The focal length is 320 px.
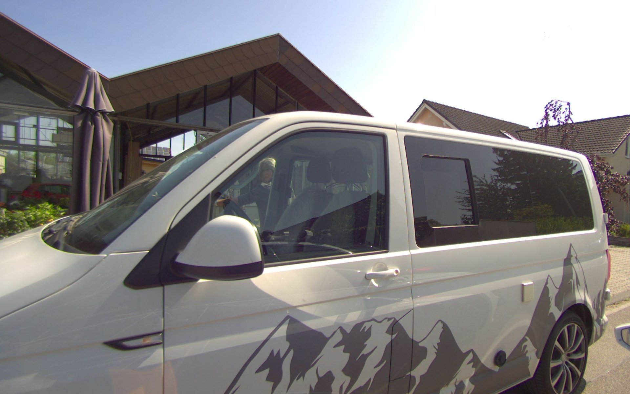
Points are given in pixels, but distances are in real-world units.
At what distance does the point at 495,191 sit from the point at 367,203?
3.96ft

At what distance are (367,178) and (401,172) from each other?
167mm

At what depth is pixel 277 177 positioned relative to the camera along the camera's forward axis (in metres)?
2.97

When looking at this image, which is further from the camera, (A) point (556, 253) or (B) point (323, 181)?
(A) point (556, 253)

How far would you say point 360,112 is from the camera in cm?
168

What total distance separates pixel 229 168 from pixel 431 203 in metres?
1.04

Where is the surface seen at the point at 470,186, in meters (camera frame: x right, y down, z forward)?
(0.89, -0.07, 1.89)

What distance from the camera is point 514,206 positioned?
7.31 feet

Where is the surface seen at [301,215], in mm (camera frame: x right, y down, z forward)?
(-124, 125, 2557)

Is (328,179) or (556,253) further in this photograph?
(556,253)

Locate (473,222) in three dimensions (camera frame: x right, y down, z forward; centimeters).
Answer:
(94, 13, 193)

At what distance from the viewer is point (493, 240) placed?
2.00 m

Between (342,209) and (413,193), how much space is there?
445mm

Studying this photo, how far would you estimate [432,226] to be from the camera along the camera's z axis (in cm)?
178

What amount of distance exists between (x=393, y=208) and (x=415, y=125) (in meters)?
0.77

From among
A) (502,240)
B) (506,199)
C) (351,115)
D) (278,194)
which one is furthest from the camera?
(278,194)

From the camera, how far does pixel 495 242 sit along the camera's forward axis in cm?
202

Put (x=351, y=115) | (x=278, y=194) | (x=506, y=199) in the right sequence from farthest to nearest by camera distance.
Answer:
1. (x=278, y=194)
2. (x=506, y=199)
3. (x=351, y=115)

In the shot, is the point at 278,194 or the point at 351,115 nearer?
the point at 351,115

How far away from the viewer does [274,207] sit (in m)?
2.97

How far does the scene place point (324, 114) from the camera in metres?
1.50

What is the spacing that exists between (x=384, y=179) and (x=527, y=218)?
4.91 feet

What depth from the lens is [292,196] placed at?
2765 millimetres
